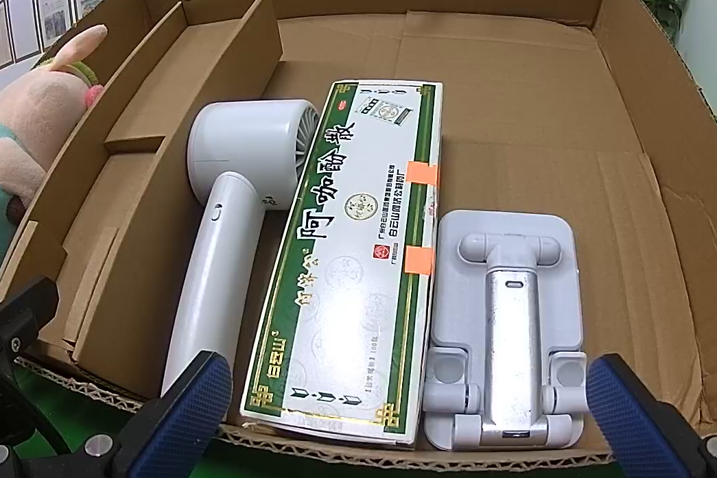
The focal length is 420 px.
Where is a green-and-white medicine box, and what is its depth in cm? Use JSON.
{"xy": [348, 264], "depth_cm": 15.3}
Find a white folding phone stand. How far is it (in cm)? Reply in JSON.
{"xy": [506, 326], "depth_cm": 15.2}
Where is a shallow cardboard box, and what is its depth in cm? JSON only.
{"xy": [705, 140], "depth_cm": 16.7}
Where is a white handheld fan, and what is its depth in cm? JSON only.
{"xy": [225, 223], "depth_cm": 16.5}
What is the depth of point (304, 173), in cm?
17.8
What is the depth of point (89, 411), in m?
0.142
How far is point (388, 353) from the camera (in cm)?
13.5
